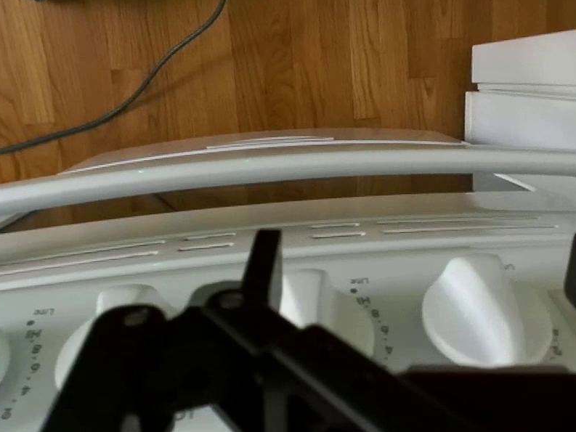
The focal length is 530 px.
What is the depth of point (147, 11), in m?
1.011
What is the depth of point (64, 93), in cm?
102.8
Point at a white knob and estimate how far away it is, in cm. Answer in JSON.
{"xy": [485, 309], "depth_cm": 20.3}
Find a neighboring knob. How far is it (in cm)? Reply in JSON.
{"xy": [329, 313], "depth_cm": 20.5}
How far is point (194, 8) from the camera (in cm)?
101.8
